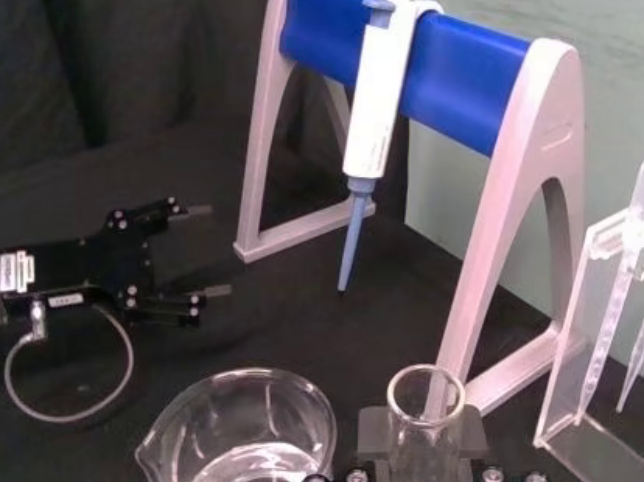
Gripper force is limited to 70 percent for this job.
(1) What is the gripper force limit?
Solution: 70 percent
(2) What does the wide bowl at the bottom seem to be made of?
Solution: It seems to be made of clear glass.
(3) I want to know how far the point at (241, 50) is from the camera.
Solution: about 0.884 m
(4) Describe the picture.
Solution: A pipette hangs from a stand with a blue crossbar on a black surface, with a robotic gripper at left, clear glassware at the bottom and clear plastic droppers in a holder at right.
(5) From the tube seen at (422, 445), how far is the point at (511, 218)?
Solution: about 0.238 m
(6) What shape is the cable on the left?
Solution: A curved loop
